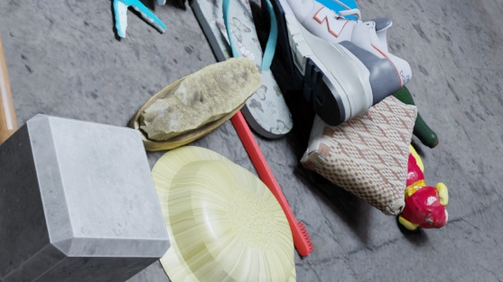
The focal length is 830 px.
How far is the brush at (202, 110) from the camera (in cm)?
80.6
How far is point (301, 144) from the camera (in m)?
0.963
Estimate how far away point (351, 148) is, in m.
0.941
